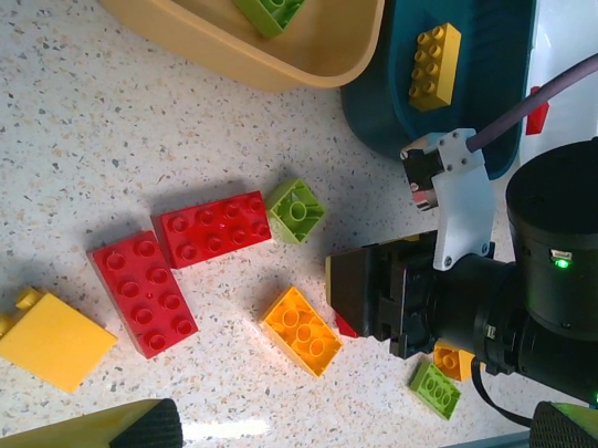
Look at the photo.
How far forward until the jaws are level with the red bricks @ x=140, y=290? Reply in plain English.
The approach-axis offset between the TCP and the red bricks @ x=140, y=290 is 126 millimeters.
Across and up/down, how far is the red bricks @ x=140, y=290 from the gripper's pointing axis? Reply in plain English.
Aligning the claw with the red bricks @ x=140, y=290 in the gripper's frame takes 114 millimeters left and 42 millimeters down.
